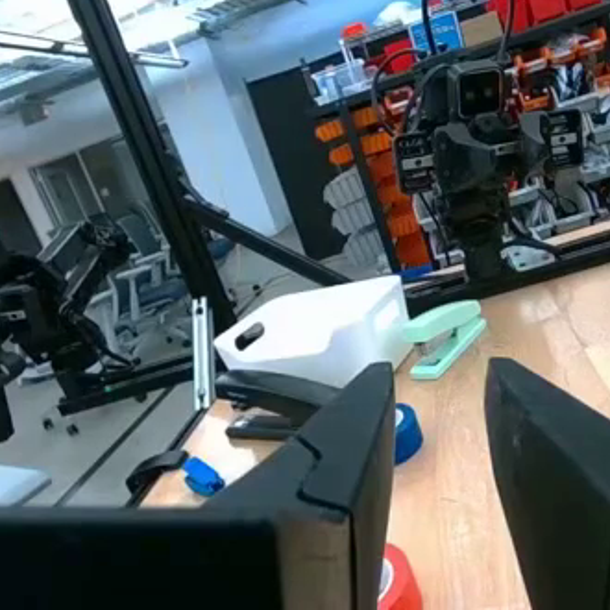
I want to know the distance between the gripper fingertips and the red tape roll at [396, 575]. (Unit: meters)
Approx. 0.253 m
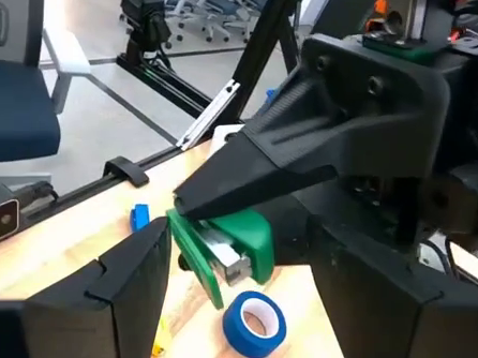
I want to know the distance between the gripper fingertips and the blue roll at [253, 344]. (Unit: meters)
Approx. 0.265 m
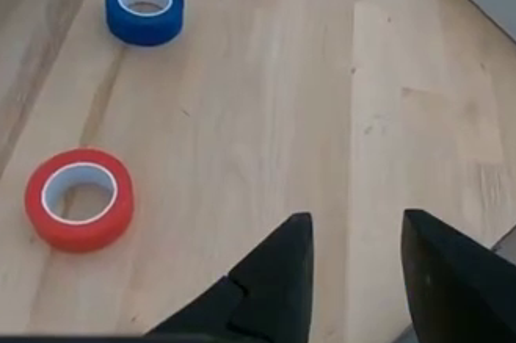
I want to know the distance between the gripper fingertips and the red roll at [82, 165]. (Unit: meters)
Approx. 0.258 m
